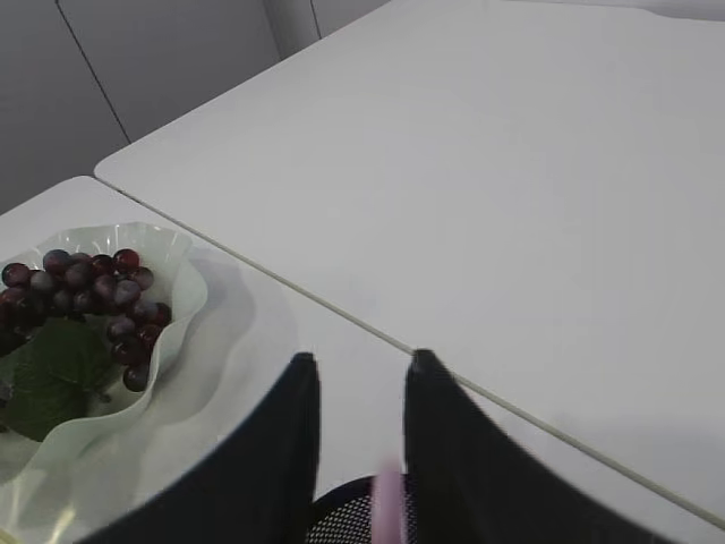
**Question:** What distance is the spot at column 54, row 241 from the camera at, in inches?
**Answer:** 17.9 in.

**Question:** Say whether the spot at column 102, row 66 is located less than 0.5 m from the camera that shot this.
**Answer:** No.

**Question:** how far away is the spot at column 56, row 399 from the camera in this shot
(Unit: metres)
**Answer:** 0.345 m.

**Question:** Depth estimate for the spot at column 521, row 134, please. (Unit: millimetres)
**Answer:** 542 mm.

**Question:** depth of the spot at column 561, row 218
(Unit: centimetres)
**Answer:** 43.5 cm.

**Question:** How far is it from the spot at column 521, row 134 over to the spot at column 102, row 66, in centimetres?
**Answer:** 79.0 cm.

